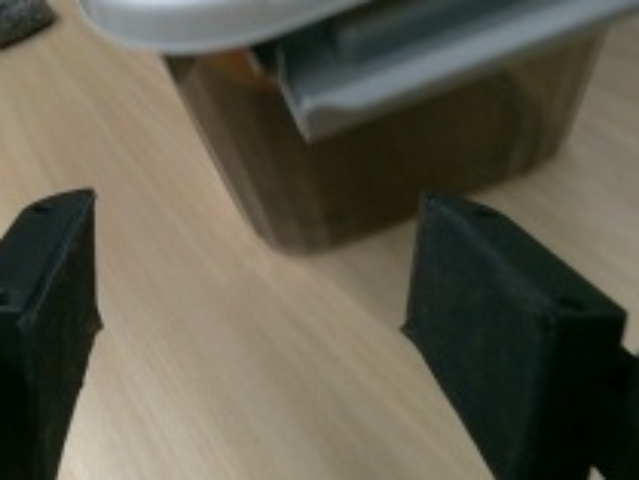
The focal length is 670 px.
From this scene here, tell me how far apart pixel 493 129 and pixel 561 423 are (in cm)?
16.6

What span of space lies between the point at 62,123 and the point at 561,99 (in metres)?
0.225

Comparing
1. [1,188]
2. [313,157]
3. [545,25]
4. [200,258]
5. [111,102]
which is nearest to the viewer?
[545,25]

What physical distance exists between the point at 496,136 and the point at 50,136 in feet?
0.684

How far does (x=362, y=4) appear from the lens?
0.504 ft

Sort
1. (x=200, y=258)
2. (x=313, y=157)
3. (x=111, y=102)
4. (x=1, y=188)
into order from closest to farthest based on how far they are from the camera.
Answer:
(x=313, y=157), (x=200, y=258), (x=1, y=188), (x=111, y=102)

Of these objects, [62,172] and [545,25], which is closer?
[545,25]

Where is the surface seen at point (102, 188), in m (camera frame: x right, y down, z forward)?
(-0.098, -0.023, 0.289)

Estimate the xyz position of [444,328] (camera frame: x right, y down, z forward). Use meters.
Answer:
(0.017, 0.012, 0.099)

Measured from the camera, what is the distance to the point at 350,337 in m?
0.233

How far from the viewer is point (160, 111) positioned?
0.314m

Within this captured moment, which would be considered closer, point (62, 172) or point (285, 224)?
point (285, 224)

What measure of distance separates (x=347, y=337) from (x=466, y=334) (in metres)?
0.142

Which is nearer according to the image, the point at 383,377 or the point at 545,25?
the point at 545,25

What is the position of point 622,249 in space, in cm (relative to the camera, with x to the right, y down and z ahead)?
(9.7, 0.2, 24.1)

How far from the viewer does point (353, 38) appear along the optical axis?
0.509 feet

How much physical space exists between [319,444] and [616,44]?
206 mm

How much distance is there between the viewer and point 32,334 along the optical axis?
66 mm

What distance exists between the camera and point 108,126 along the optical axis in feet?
1.024

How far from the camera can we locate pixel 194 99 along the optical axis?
0.606 ft

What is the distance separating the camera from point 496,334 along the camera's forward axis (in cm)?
8.6

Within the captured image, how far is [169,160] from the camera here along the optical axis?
29.3cm

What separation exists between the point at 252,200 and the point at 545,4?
0.357 ft
